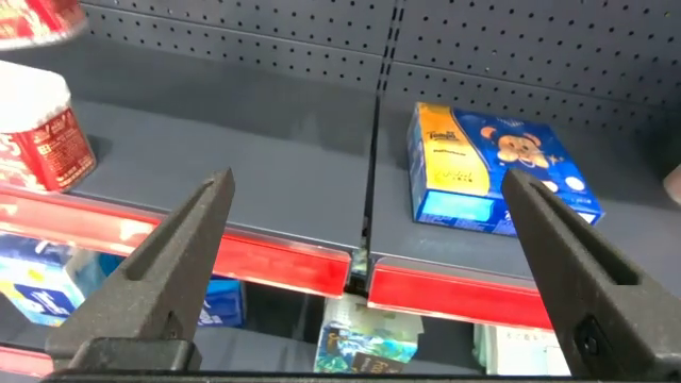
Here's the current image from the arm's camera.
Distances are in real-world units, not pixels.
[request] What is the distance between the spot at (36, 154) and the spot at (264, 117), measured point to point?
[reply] 8.9 inches
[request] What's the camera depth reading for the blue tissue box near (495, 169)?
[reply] 13.0 inches
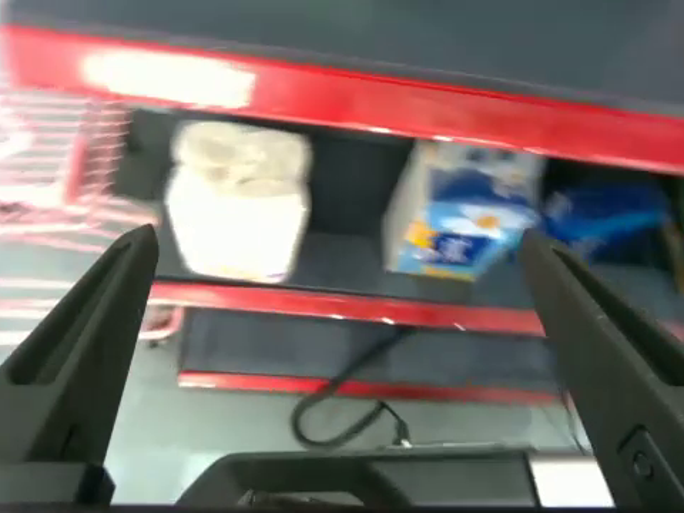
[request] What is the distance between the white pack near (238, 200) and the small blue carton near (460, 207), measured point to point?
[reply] 10.4 inches
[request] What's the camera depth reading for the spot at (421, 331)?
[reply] 46.2 inches
